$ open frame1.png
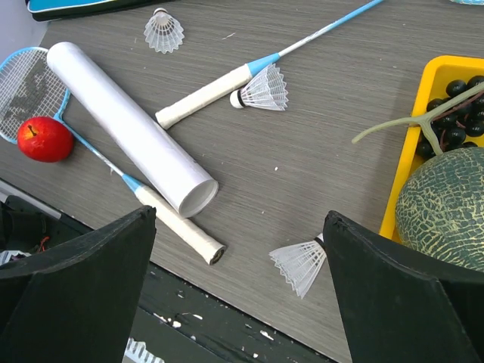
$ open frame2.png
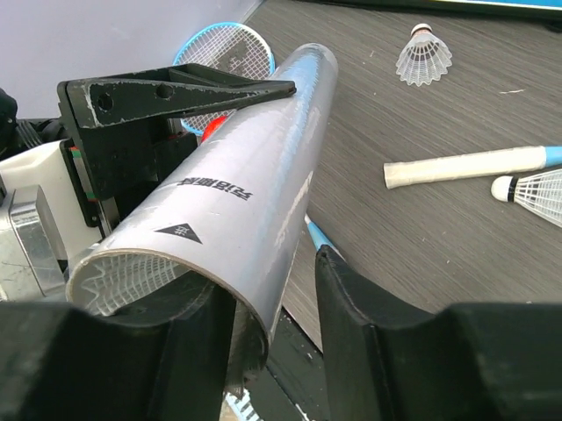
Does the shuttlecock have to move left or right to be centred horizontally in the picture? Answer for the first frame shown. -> right
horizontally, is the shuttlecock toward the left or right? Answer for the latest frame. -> right
